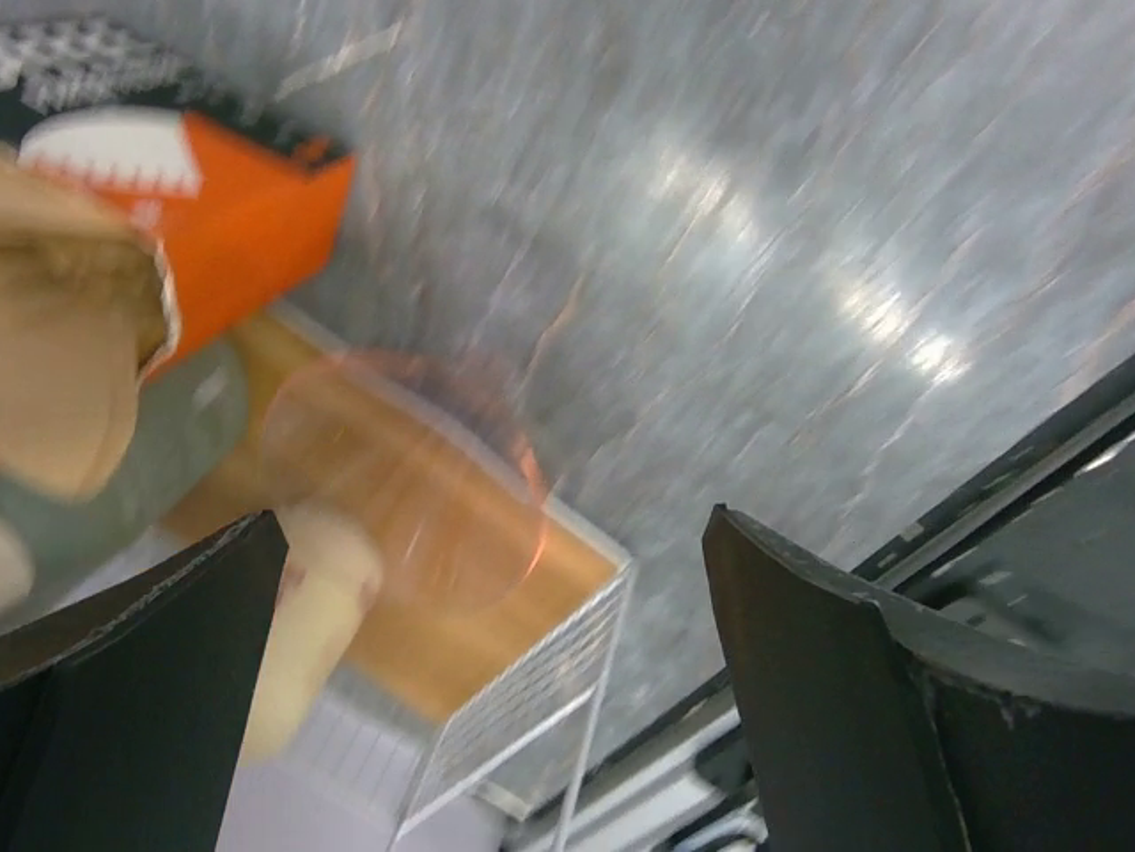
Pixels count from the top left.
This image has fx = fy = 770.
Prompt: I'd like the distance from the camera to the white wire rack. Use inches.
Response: The camera is 19.5 in from the white wire rack.

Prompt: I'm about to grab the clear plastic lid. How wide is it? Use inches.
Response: 6.1 in or so.

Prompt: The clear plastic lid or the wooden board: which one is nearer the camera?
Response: Going with the clear plastic lid.

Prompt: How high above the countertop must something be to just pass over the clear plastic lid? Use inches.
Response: It reaches 0.6 in.

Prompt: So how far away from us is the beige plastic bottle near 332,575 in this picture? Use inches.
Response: The beige plastic bottle near 332,575 sits about 15.2 in away.

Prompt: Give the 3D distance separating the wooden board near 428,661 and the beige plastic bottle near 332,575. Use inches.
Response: Looks like 4.3 in.

